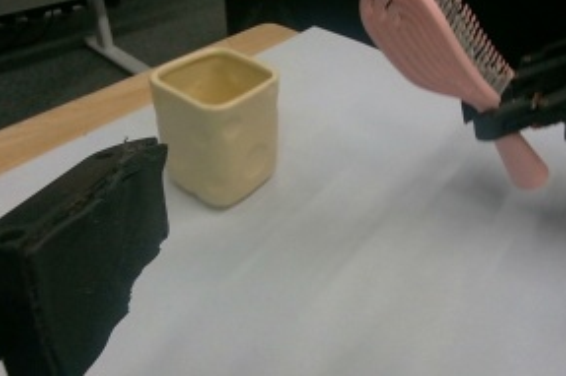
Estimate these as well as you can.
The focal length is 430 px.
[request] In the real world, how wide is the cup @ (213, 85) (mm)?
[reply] 96 mm.
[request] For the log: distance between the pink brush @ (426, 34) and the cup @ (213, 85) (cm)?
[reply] 21.6 cm.
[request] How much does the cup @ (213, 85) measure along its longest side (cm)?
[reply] 13.8 cm.
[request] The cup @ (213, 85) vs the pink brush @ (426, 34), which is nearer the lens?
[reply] The pink brush.
